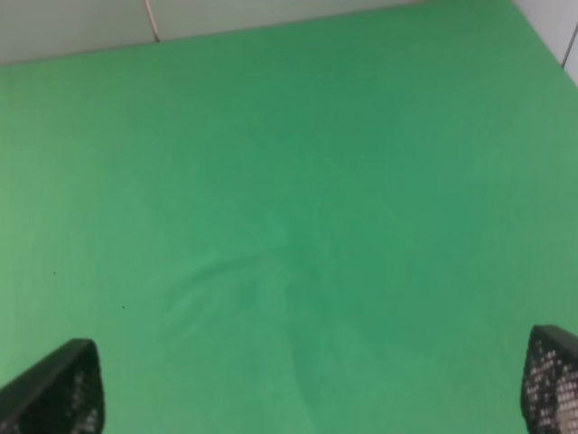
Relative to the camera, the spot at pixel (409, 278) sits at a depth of 41 centimetres.
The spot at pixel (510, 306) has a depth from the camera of 38 centimetres.
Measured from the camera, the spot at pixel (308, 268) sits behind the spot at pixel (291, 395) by 7 centimetres.
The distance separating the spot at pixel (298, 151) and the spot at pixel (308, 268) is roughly 14 centimetres.
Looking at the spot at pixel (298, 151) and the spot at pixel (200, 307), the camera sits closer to the spot at pixel (200, 307).
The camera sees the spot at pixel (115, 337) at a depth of 40 centimetres.
